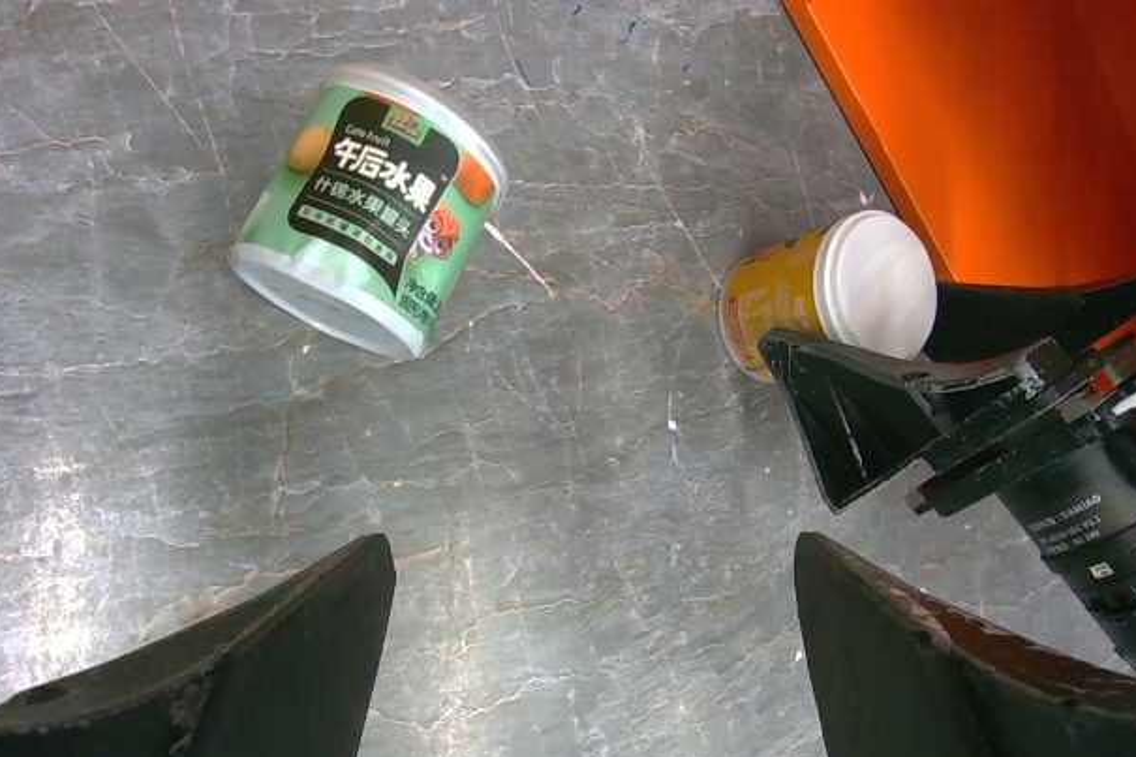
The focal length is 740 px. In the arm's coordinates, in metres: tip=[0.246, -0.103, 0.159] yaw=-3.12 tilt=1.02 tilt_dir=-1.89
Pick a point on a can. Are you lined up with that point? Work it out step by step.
Can: pixel (357, 235)
Spot straight below the gripper: (409, 519)
Offset right in the image ≈ -0.032 m
Offset up in the image ≈ 0.084 m
Image right, in the arm's axes = (cos(yaw), sin(yaw)) = (cos(-3.12), sin(-3.12)) = (-1.000, -0.022)
Image up, in the arm's axes = (-sin(yaw), cos(yaw)) = (0.022, -1.000)
Move = offset right × image right + offset up × image up = -0.032 × (-1.000, -0.022) + 0.084 × (0.022, -1.000) = (0.034, -0.083) m
Target = tip + move = (0.246, -0.103) + (0.034, -0.083) = (0.280, -0.186) m
Distance to move = √(0.034² + (-0.083)²) = 0.090 m
Lined up (within 0.02 m)? 0.090 ≥ 0.02, so no
